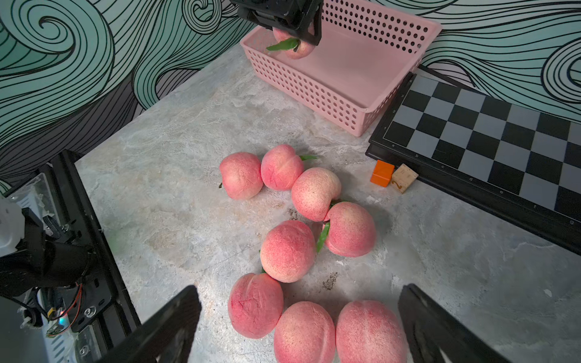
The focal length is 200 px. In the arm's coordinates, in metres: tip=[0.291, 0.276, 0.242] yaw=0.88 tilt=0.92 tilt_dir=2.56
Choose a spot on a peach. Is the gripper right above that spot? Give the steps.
Peach: pixel (305, 328)
Where the gripper would land: (317, 288)
Gap right in the image ~ -0.011 m
Gap up in the image ~ -0.038 m
Image right, in the arm's axes = (cos(yaw), sin(yaw)) = (cos(0.88), sin(0.88)) = (0.637, 0.771)
Image up, in the arm's axes = (-sin(yaw), cos(yaw)) = (-0.771, 0.637)
Move = gap right * image right + gap up * image up = -0.011 * (0.637, 0.771) + (-0.038) * (-0.771, 0.637) = (0.022, -0.033) m
New position = tip + move = (0.291, 0.276) + (0.022, -0.033) = (0.313, 0.243) m
Distance to move = sqrt(0.022**2 + (-0.033)**2) = 0.040 m
Lined up (within 0.02 m)? 0.040 >= 0.02, so no
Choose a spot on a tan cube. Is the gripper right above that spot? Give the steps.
Tan cube: pixel (404, 175)
Where the gripper would land: (317, 288)
Gap right in the image ~ 0.147 m
Gap up in the image ~ 0.155 m
Image right, in the arm's axes = (cos(yaw), sin(yaw)) = (cos(0.88), sin(0.88)) = (0.637, 0.771)
Image up, in the arm's axes = (-sin(yaw), cos(yaw)) = (-0.771, 0.637)
Move = gap right * image right + gap up * image up = 0.147 * (0.637, 0.771) + 0.155 * (-0.771, 0.637) = (-0.026, 0.212) m
New position = tip + move = (0.291, 0.276) + (-0.026, 0.212) = (0.265, 0.488) m
Distance to move = sqrt((-0.026)**2 + 0.212**2) = 0.214 m
Lined up (within 0.02 m)? 0.214 >= 0.02, so no
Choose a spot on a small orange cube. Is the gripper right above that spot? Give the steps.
Small orange cube: pixel (384, 169)
Where the gripper would land: (317, 288)
Gap right in the image ~ 0.118 m
Gap up in the image ~ 0.168 m
Image right, in the arm's axes = (cos(yaw), sin(yaw)) = (cos(0.88), sin(0.88)) = (0.637, 0.771)
Image up, in the arm's axes = (-sin(yaw), cos(yaw)) = (-0.771, 0.637)
Move = gap right * image right + gap up * image up = 0.118 * (0.637, 0.771) + 0.168 * (-0.771, 0.637) = (-0.054, 0.198) m
New position = tip + move = (0.291, 0.276) + (-0.054, 0.198) = (0.237, 0.474) m
Distance to move = sqrt((-0.054)**2 + 0.198**2) = 0.205 m
Lined up (within 0.02 m)? 0.205 >= 0.02, so no
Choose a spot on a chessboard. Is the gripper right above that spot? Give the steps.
Chessboard: pixel (491, 150)
Where the gripper would land: (317, 288)
Gap right in the image ~ 0.280 m
Gap up in the image ~ 0.184 m
Image right, in the arm's axes = (cos(yaw), sin(yaw)) = (cos(0.88), sin(0.88)) = (0.637, 0.771)
Image up, in the arm's axes = (-sin(yaw), cos(yaw)) = (-0.771, 0.637)
Move = gap right * image right + gap up * image up = 0.280 * (0.637, 0.771) + 0.184 * (-0.771, 0.637) = (0.036, 0.333) m
New position = tip + move = (0.291, 0.276) + (0.036, 0.333) = (0.327, 0.609) m
Distance to move = sqrt(0.036**2 + 0.333**2) = 0.335 m
Lined up (within 0.02 m)? 0.335 >= 0.02, so no
